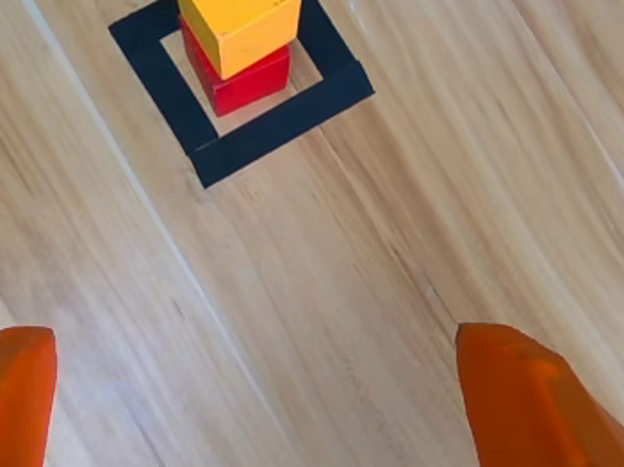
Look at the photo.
the point at (193, 286) observed depth: 35.3 cm.
range to the point at (378, 202): 37.0 cm.
depth reading for the point at (262, 280): 35.7 cm.
the point at (378, 202)–the point at (482, 157) distance: 5.9 cm.
the point at (550, 95) z-depth: 38.9 cm.
the point at (437, 43) depth estimate: 38.8 cm.
measured depth of the point at (482, 157): 37.9 cm.
